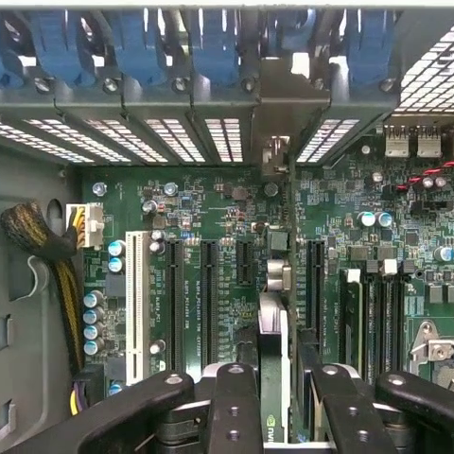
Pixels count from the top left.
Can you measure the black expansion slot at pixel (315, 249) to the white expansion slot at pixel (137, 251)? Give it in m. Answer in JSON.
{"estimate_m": 0.099}
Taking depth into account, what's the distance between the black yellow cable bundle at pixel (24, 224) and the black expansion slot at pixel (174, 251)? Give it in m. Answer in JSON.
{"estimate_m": 0.079}
